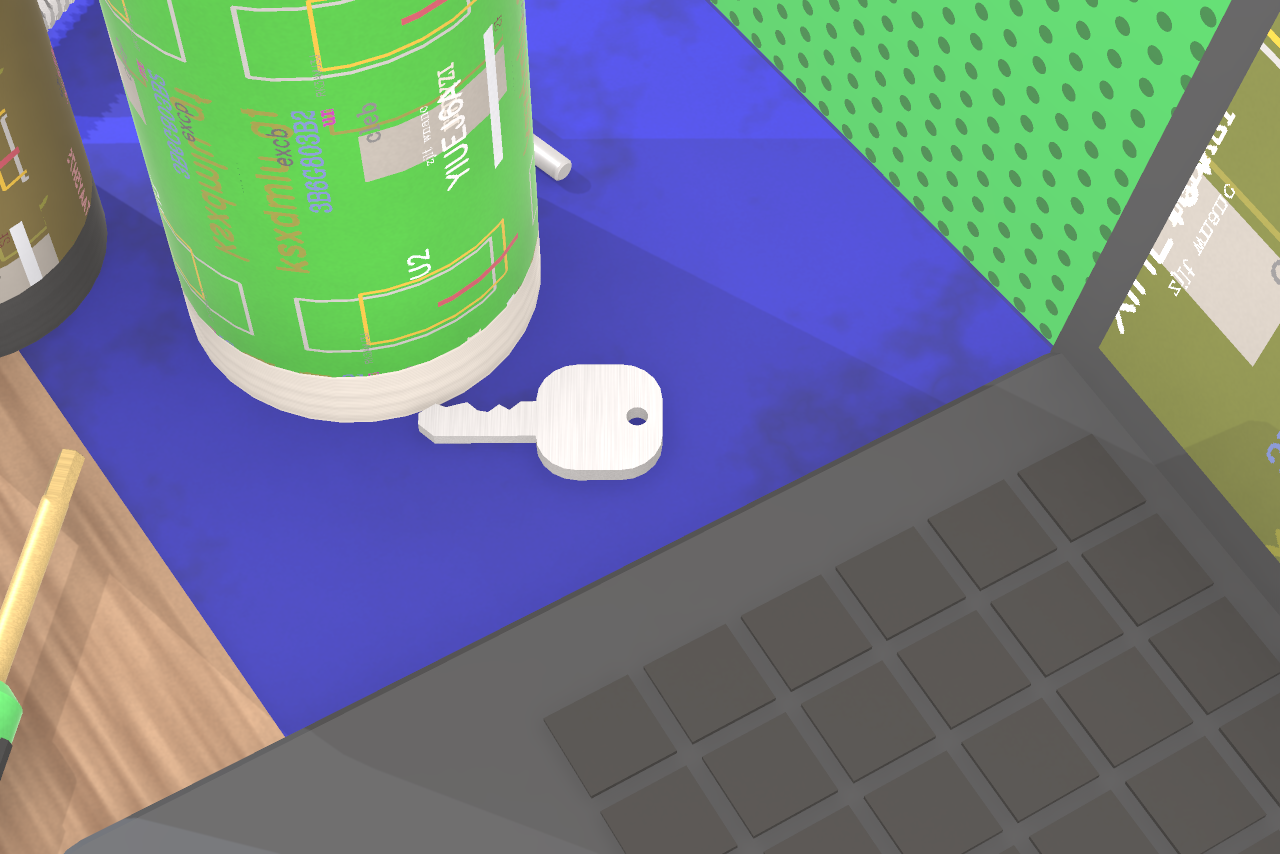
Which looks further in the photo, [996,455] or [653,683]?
[996,455]

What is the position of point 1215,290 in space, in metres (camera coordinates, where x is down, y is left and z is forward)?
(-0.023, -0.095, 0.376)

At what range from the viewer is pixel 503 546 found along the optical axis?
16.08 inches

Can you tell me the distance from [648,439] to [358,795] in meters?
0.088

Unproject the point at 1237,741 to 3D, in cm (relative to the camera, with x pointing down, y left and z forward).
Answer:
(5.1, -9.7, 37.2)

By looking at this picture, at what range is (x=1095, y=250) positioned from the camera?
33.23 inches

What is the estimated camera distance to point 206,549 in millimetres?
408

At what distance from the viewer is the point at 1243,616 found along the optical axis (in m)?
0.386

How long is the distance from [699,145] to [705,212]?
0.017 metres

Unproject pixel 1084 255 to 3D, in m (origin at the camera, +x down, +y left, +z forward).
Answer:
(-0.064, -0.166, 0.852)

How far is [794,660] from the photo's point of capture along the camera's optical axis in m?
0.380

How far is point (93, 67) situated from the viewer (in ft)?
1.546

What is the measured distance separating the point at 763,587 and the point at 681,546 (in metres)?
0.016

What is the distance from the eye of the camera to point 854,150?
18.06 inches

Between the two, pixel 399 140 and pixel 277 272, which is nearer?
pixel 399 140

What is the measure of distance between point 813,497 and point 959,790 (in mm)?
60

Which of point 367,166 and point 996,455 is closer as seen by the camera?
point 367,166

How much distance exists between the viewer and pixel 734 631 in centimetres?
38.5

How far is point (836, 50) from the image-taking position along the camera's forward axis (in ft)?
3.065

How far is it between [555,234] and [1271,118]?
14.8cm

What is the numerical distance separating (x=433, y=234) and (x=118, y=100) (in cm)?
11.4
